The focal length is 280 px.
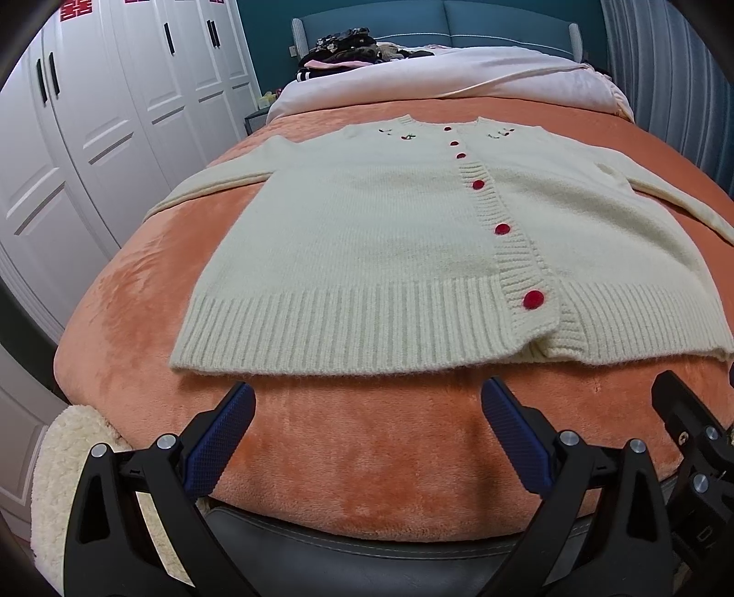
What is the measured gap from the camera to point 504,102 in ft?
2.274

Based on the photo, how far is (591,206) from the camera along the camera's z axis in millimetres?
195

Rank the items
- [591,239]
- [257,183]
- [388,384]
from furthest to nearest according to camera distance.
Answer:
[257,183] → [591,239] → [388,384]

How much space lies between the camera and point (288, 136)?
0.579 m

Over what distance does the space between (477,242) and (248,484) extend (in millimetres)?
205

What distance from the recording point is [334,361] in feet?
0.464

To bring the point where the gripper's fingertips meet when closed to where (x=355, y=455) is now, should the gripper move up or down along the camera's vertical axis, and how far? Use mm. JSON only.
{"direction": "down", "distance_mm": 39}

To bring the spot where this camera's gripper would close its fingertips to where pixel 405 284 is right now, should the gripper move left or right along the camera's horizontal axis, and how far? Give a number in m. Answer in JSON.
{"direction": "right", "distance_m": 0.023}

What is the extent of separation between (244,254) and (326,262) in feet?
0.263

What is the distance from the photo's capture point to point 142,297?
22.2 cm

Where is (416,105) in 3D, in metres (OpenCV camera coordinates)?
(0.141, -0.558, 0.669)

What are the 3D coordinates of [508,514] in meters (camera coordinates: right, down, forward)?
(0.062, 0.095, 0.085)

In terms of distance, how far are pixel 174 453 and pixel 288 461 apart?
0.241 ft

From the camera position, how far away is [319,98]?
0.793m

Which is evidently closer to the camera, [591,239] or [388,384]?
[388,384]

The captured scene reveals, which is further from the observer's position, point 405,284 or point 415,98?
point 415,98

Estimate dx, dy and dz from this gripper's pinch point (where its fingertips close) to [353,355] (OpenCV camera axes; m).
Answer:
(-0.007, -0.006, 0.012)

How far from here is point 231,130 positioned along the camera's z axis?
139.1cm

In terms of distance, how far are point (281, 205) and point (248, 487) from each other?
0.256 metres

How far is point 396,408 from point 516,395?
0.062 meters

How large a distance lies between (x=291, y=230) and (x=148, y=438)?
7.99 inches

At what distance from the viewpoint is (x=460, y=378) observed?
0.136m

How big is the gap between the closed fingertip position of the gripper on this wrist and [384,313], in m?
0.039

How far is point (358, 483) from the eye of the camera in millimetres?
108

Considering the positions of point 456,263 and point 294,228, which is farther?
point 294,228

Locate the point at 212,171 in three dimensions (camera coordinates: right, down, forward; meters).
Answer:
(-0.296, -0.243, 0.439)

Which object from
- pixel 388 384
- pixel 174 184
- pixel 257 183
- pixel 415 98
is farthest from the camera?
pixel 174 184
